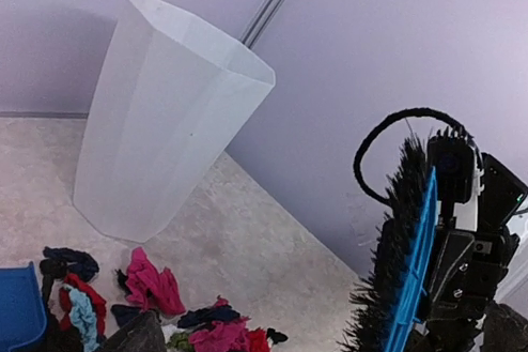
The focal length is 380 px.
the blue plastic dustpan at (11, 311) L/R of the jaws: left
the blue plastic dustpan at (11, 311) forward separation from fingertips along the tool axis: 10.1 centimetres
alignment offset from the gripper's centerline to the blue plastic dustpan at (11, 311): left 30.6 centimetres and down 17.4 centimetres
